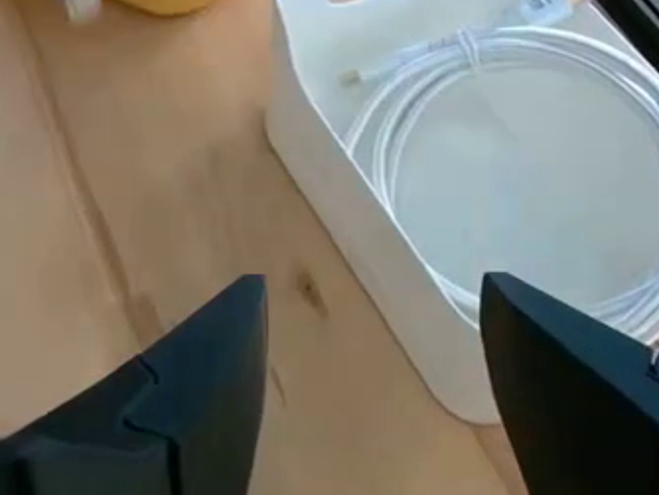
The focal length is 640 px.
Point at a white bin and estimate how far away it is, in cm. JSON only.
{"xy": [529, 186], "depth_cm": 31.9}
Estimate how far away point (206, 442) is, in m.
0.068
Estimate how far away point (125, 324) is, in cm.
24.0
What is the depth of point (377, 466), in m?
0.235
